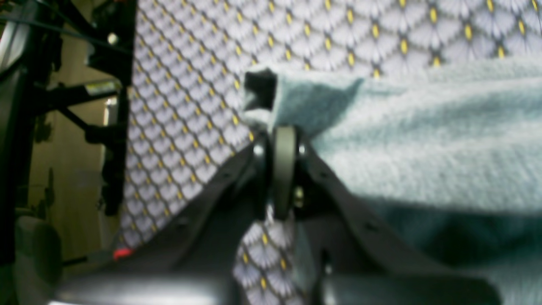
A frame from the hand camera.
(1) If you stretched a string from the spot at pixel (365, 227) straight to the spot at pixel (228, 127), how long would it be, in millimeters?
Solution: 202 millimeters
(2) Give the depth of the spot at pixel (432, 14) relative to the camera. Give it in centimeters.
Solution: 16.9 centimeters
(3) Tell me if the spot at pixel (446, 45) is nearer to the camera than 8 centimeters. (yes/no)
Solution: no
